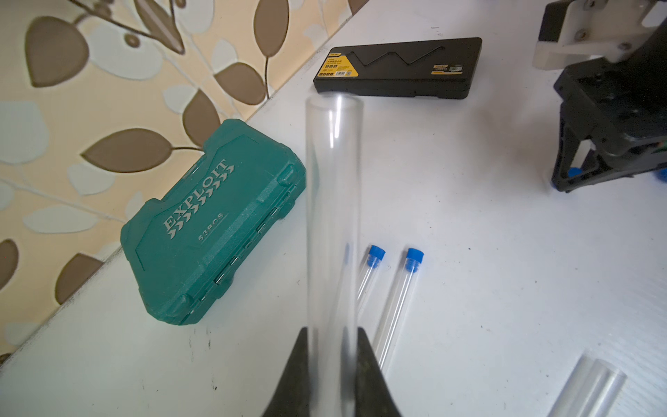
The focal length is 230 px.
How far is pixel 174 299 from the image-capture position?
0.25 m

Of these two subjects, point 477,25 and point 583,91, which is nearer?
point 583,91

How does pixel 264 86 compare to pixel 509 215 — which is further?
pixel 264 86

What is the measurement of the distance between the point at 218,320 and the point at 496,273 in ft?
1.00

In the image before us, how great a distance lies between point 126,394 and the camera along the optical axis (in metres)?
0.28

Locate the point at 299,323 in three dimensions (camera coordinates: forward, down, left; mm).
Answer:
(250, 116, 36)

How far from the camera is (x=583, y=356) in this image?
17.4cm

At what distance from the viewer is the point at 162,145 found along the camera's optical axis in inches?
15.86

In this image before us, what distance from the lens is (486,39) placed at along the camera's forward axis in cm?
34.8

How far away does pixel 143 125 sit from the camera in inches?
14.71

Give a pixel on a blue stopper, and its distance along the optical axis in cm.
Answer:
[414,258], 23.4 cm

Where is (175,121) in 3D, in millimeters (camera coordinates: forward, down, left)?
(401, -140, 271)

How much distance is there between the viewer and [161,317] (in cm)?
24.7

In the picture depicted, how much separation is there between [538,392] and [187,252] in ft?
1.14

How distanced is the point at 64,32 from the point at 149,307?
32.9 centimetres

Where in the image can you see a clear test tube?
(334,202)

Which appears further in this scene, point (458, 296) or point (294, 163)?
point (294, 163)

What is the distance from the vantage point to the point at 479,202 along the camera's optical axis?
24.7cm

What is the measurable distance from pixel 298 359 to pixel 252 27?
1.656 feet
